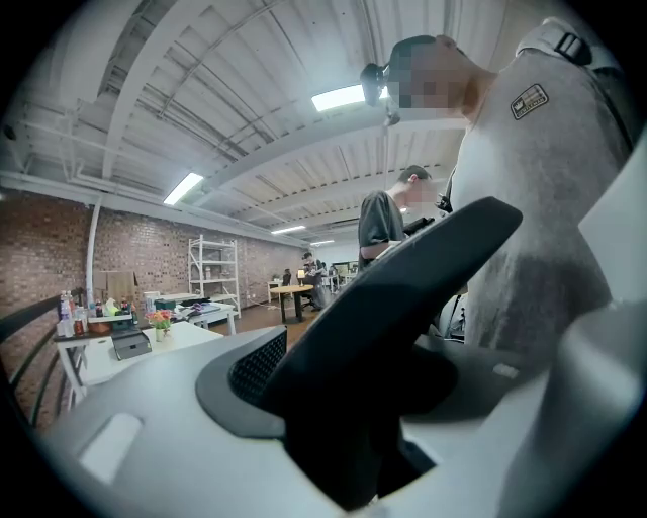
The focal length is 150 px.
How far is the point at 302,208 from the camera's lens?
4.481 m

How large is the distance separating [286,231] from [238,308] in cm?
268.2

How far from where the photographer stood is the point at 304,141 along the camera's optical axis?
65.92 inches

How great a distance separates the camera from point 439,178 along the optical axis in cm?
251.3

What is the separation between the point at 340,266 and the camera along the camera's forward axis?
16.969 feet

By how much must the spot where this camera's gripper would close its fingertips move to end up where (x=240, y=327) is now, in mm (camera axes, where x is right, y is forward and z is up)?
(-1827, 2754, -1464)

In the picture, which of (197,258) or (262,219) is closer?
(197,258)

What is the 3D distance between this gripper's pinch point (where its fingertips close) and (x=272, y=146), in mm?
2489

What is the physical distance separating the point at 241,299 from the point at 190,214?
276.0 centimetres

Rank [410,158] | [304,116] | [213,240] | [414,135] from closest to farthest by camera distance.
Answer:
1. [304,116]
2. [414,135]
3. [410,158]
4. [213,240]

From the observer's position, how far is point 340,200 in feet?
13.534

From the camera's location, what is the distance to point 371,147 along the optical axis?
2113 millimetres

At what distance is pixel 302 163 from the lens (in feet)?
8.014

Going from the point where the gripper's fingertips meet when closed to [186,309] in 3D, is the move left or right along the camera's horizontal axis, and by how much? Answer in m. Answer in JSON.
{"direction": "left", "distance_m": 1.498}

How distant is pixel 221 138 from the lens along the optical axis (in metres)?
1.546

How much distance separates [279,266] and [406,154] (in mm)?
5457

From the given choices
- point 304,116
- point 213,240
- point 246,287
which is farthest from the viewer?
point 246,287

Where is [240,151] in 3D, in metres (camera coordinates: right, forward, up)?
(-1.295, 1.886, 1.613)

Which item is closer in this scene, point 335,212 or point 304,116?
point 304,116

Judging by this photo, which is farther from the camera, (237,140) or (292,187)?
(292,187)

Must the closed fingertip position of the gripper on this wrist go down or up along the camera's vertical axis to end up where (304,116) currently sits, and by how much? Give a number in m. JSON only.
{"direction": "up", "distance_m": 1.792}

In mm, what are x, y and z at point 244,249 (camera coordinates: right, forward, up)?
(-2584, 4555, 234)

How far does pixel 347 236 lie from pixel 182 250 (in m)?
4.616

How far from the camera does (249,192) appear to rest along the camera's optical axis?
3.165m

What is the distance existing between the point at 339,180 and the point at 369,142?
1166 mm

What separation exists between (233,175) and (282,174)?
935 millimetres

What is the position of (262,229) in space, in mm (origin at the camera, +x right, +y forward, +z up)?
(-2026, 4704, 894)
